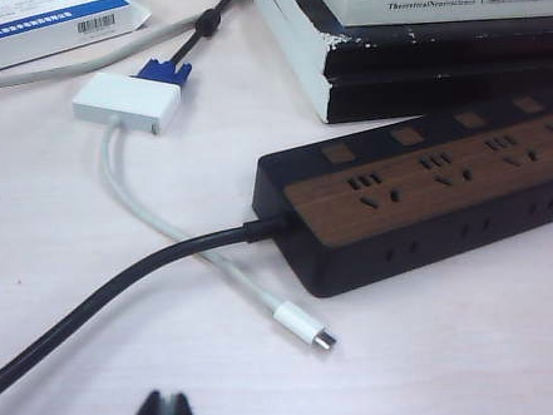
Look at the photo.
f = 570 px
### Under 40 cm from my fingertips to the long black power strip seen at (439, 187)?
yep

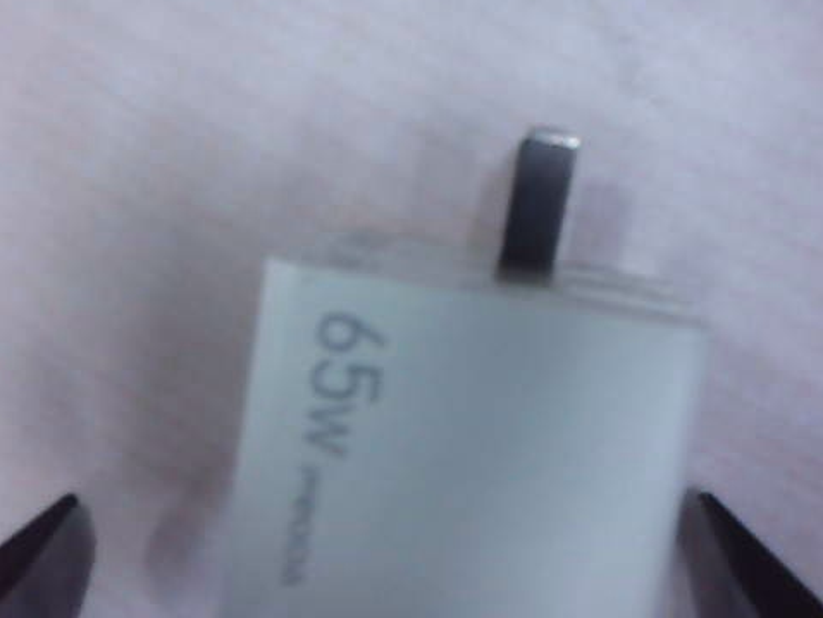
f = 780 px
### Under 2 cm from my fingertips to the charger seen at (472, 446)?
nope

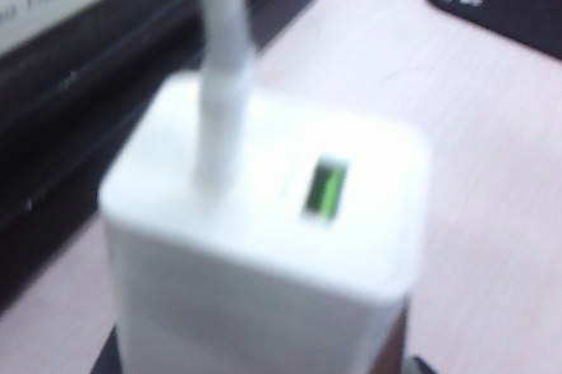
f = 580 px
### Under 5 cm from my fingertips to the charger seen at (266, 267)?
yep

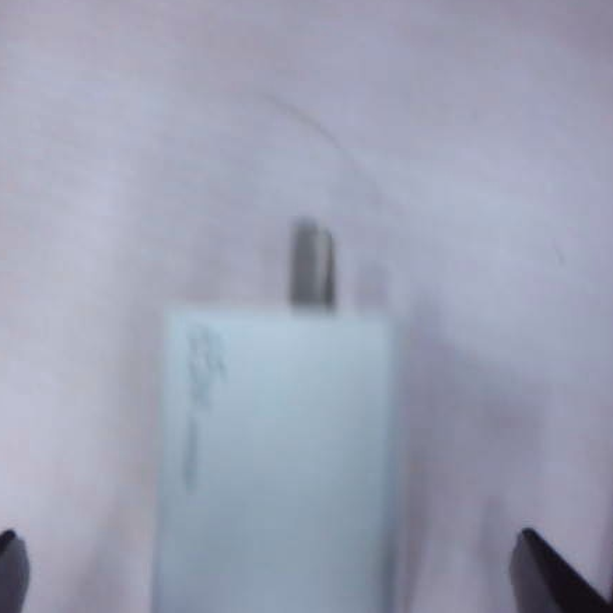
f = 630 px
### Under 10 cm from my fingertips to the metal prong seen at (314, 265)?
yep

